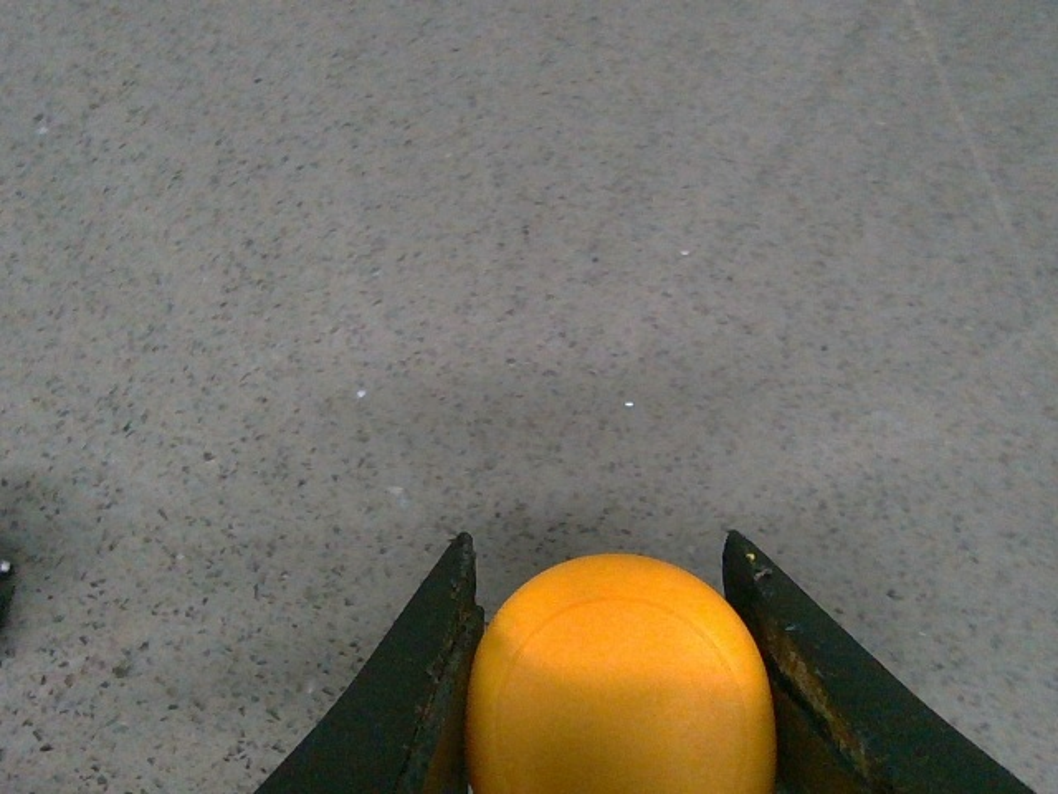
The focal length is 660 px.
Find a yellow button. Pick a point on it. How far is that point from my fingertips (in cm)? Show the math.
Where the fingertips would meet: pixel (586, 545), depth ≈ 10.2 cm
Yellow button: pixel (619, 679), depth ≈ 7.5 cm
Forward = object depth − fingertip depth = 7.5 − 10.2 = -2.7 cm
Right of the fingertips ≈ 0.1 cm
Down from the fingertips ≈ 1.0 cm
Total distance = √(forward² + right² + down²) = √((-2.7)² + 0.1² + 1.0²) = 2.9 cm
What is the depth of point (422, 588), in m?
0.08
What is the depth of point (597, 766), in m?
0.07
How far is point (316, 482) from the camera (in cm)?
20.4
